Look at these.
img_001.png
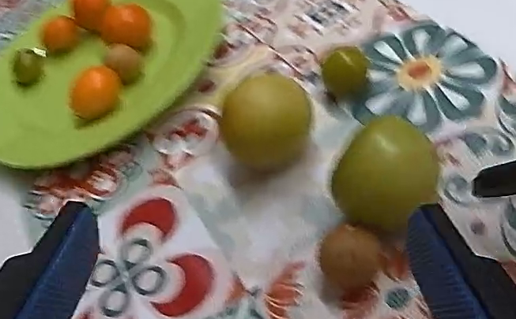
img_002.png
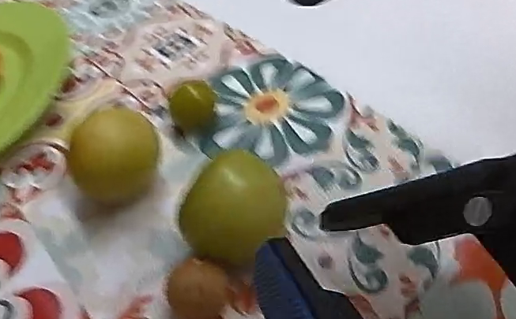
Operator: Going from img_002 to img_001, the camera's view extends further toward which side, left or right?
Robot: Left
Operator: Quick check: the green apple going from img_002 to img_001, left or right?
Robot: Right
